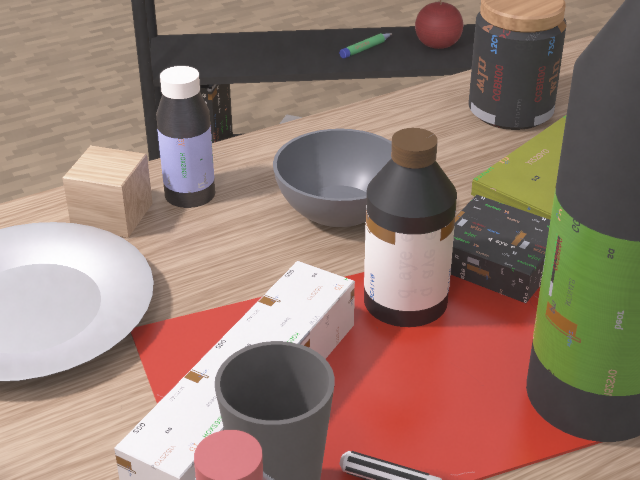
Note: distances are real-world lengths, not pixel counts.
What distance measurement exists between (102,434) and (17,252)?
20.0 cm

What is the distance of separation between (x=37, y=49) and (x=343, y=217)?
2250mm

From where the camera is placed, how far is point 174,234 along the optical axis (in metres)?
0.862

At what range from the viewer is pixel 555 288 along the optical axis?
64.0cm

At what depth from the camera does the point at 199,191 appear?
0.886m

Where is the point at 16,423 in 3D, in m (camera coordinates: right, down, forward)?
(-0.195, 0.118, 0.696)

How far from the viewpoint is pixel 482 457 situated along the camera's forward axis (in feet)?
2.192

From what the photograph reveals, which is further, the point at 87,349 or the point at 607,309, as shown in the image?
the point at 87,349

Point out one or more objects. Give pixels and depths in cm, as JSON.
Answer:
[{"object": "block", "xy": [108, 190], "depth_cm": 83.4}]

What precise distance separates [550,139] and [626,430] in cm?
33.9

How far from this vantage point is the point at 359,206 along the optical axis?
0.826 metres

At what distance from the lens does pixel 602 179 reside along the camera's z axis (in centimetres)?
57.6

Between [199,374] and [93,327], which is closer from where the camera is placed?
[199,374]

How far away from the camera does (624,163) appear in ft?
1.848

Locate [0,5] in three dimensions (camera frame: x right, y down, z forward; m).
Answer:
(-0.918, -0.674, 3.118)

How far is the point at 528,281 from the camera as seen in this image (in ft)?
2.541

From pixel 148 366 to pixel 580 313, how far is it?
0.953 feet
